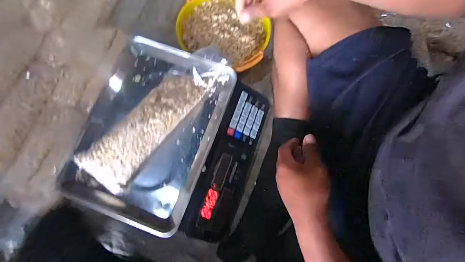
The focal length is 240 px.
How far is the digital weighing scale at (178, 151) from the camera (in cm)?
48.7
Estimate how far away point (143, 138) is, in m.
0.409
